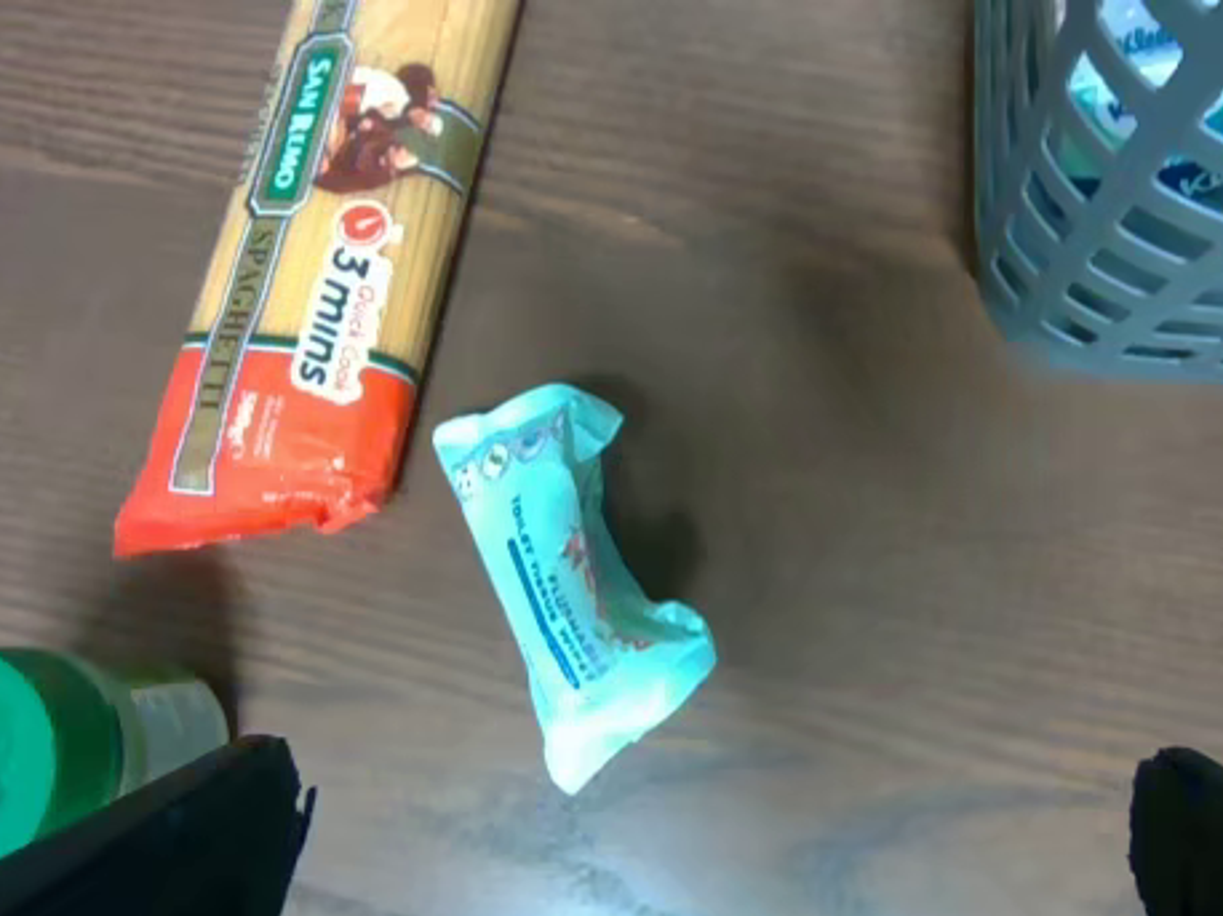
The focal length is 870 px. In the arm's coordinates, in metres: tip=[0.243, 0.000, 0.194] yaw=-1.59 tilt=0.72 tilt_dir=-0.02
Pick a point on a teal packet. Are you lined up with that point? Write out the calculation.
Teal packet: at (575, 578)
Going straight down, the gripper lands at: (704, 741)
Offset right in the picture ≈ -0.038 m
Offset up in the picture ≈ 0.046 m
Picture right, in the arm's axes = (cos(yaw), sin(yaw)) = (cos(-1.59), sin(-1.59)) = (-0.019, -1.000)
Picture up, in the arm's axes = (-sin(yaw), cos(yaw)) = (1.000, -0.019)
Move = offset right × picture right + offset up × picture up = -0.038 × (-0.019, -1.000) + 0.046 × (1.000, -0.019) = (0.047, 0.037) m
New position = tip + move = (0.243, 0.000) + (0.047, 0.037) = (0.290, 0.037) m
Length of the move = √(0.047² + 0.037²) = 0.060 m
Lined up (within 0.02 m)? 0.060 ≥ 0.02, so no
